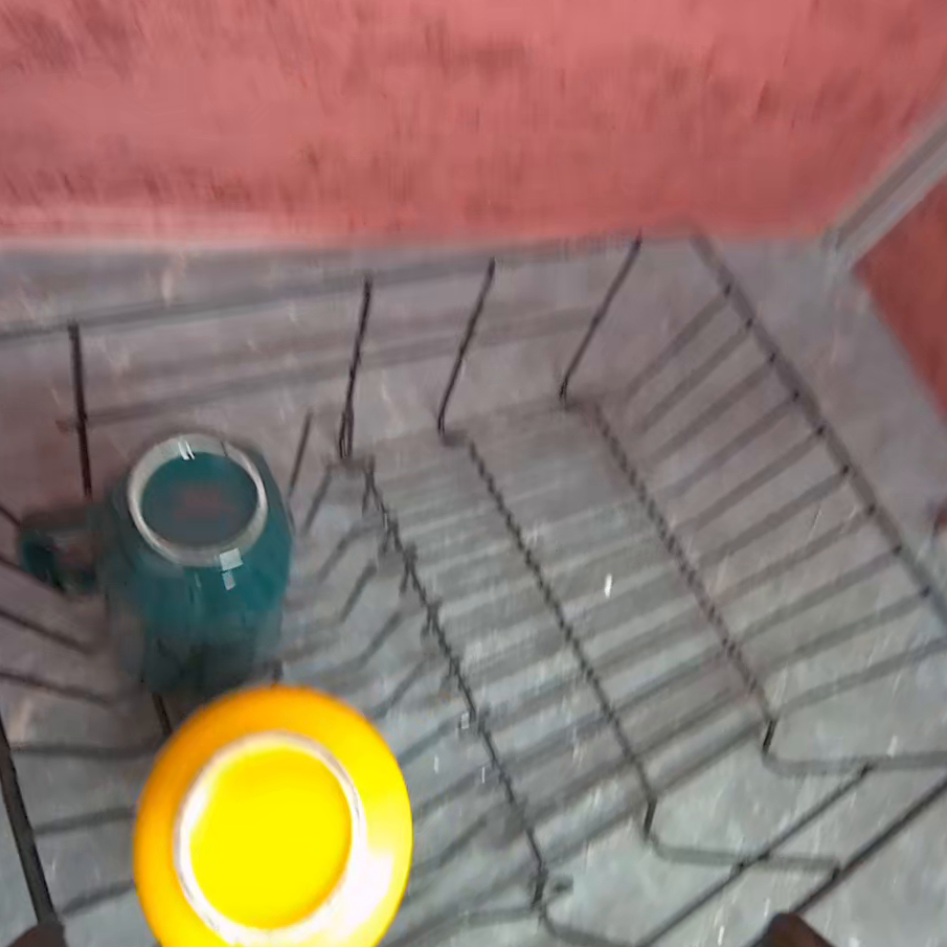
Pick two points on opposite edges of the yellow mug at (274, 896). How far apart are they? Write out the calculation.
Actual span ≈ 7.1 cm
Endpoints: (137, 889), (397, 904)
Span in pixels = √((397 - 137)² + (904 - 889)²) = 260 px
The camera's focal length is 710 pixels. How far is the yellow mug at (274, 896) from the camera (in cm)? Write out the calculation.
Distance = focal length · actual span / span in pixels = 710 · 7.1 / 260 = 19.4 cm
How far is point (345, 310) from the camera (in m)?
0.498
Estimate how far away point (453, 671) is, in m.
0.411
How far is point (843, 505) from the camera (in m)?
0.590
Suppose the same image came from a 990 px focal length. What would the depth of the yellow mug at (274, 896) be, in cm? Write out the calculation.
Distance = focal length · actual span / span in pixels = 990 · 7.1 / 260 = 27.0 cm
